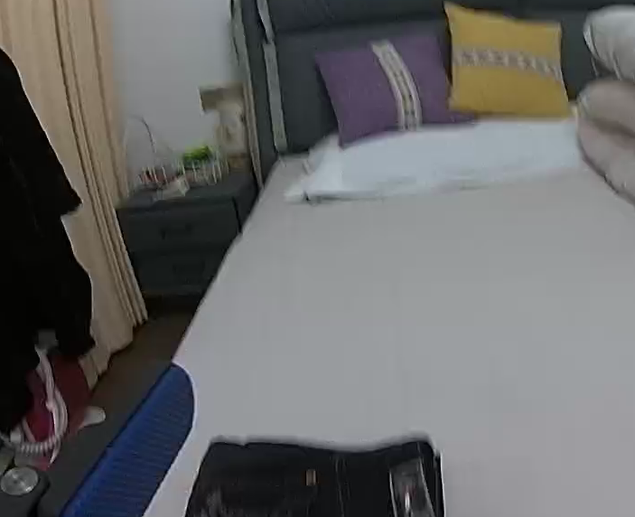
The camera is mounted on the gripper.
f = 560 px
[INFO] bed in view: yes
